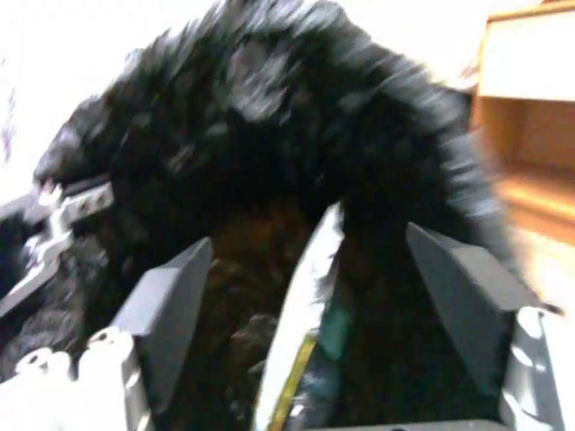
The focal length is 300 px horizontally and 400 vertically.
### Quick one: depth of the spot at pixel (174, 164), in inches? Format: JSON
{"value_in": 9.2}

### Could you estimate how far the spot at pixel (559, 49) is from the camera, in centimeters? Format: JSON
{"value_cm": 68.0}

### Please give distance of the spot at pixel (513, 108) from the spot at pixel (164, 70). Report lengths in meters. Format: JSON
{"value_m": 1.059}

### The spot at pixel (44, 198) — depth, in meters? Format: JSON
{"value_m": 0.178}

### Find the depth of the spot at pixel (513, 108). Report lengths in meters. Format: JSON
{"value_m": 0.902}

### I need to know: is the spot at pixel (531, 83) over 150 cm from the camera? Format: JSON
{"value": false}

